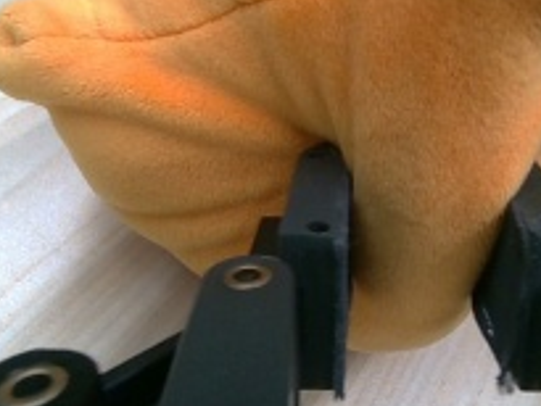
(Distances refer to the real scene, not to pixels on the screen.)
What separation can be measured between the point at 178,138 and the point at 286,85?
21 mm

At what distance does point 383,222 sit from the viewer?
0.282ft

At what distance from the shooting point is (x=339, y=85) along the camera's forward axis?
0.083 metres

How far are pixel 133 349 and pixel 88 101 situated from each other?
0.230 ft

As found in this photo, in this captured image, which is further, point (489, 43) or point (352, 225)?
point (352, 225)

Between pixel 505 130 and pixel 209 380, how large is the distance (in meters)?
0.049

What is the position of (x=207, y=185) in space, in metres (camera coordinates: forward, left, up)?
(0.103, 0.011, 0.003)

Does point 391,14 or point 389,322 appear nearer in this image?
point 391,14

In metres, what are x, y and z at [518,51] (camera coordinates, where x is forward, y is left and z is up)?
(0.068, -0.031, 0.019)

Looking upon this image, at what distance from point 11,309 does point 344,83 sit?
0.102 meters

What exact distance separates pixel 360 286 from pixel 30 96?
0.202ft

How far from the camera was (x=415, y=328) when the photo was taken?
0.094 m

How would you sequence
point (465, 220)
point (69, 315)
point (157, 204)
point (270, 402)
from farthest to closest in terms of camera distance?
point (69, 315)
point (157, 204)
point (465, 220)
point (270, 402)

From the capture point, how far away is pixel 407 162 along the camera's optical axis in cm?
8.0

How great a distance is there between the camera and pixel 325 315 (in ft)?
0.257

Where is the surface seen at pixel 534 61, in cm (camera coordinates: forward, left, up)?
(6.9, -3.4, 1.8)

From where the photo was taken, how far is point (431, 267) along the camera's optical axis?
0.086 metres

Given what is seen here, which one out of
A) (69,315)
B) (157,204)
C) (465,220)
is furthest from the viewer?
(69,315)

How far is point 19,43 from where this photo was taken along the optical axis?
0.095 metres

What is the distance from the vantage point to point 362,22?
0.245 feet

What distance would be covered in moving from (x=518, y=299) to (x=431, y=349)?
90 millimetres

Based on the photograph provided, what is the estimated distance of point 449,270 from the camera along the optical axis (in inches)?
3.38

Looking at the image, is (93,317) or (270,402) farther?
(93,317)
